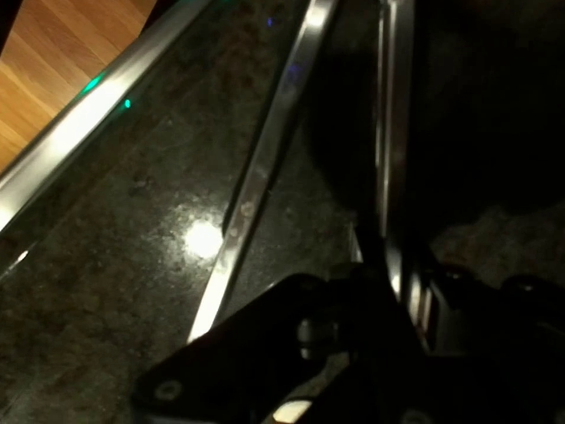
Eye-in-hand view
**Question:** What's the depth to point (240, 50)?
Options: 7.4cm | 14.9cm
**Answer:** 14.9cm

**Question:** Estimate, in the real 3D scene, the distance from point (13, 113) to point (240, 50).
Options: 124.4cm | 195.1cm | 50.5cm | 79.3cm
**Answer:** 124.4cm

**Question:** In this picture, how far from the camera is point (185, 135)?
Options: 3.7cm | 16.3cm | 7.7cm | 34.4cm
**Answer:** 16.3cm

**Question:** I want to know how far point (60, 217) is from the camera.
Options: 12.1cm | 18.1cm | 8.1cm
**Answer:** 18.1cm

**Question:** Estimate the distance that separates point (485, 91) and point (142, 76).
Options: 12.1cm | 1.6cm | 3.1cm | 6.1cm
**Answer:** 12.1cm

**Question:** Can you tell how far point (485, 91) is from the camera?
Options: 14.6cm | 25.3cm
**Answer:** 14.6cm

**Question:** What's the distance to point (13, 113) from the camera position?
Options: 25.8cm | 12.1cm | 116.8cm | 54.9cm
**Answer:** 116.8cm

